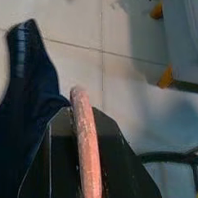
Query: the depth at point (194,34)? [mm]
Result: 909 mm from the camera.
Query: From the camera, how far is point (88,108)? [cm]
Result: It's 8.0 cm away.
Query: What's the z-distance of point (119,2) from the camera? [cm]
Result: Roughly 129.7 cm.
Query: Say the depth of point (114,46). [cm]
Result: It's 118.6 cm away.
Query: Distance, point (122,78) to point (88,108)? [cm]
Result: approx 106.0 cm
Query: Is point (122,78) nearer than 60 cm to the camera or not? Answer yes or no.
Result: No
